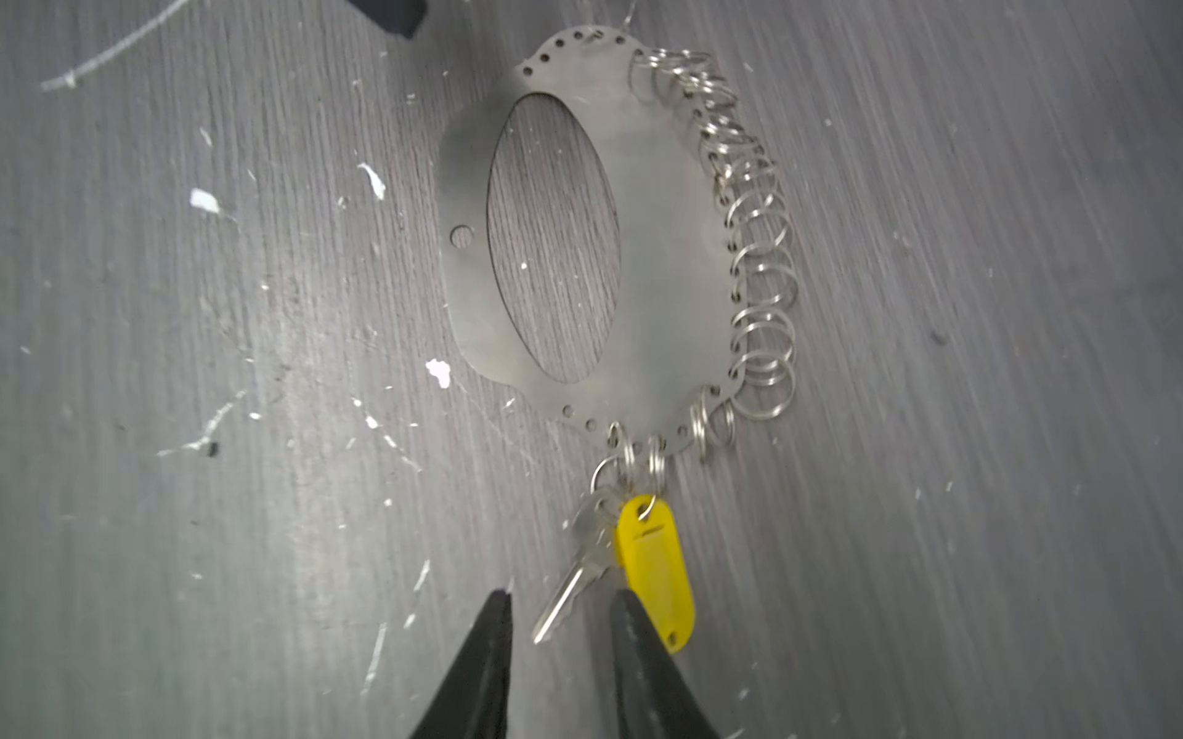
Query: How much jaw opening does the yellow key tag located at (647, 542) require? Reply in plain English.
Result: Something like 0.02 metres.
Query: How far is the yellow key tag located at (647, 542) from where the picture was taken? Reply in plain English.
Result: It's 0.14 metres away.
